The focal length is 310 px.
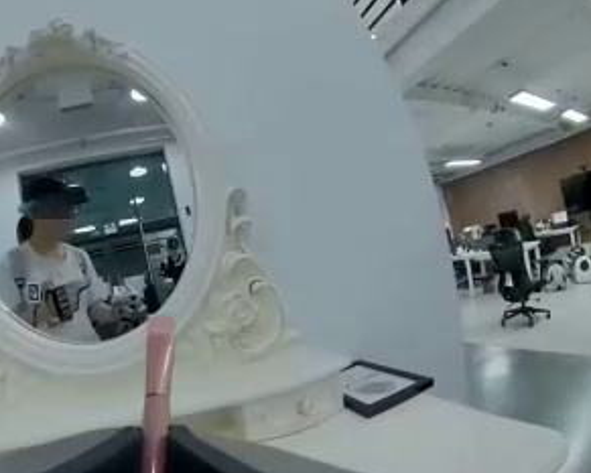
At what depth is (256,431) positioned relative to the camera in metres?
0.41

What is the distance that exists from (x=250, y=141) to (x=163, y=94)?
0.631 feet

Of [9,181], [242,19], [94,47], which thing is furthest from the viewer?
[242,19]

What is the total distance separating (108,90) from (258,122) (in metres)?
0.32

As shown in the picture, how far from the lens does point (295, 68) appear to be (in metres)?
0.72

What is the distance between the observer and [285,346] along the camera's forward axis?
22.41 inches

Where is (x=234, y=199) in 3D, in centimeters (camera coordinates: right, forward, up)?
(-10.7, 55.8, 6.8)

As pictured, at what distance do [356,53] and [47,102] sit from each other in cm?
80.3

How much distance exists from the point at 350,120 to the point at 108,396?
78.8 centimetres

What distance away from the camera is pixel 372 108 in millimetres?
833

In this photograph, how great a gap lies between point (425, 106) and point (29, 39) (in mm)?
3925

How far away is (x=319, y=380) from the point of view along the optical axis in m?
0.46

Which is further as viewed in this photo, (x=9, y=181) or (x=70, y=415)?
(x=9, y=181)

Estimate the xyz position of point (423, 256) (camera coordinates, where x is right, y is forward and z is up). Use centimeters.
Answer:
(32.7, 82.5, -4.6)

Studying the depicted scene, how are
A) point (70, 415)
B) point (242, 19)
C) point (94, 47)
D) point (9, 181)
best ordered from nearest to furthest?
point (70, 415) → point (9, 181) → point (94, 47) → point (242, 19)

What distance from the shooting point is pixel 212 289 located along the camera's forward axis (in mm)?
512

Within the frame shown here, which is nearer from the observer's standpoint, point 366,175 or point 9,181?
point 9,181

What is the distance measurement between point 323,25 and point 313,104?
31.0cm

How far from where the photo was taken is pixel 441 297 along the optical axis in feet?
2.78

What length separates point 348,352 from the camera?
2.126 feet

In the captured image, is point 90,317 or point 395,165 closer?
point 90,317

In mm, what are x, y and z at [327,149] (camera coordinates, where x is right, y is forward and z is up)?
(76, 711, 191)

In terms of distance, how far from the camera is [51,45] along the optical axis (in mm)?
433
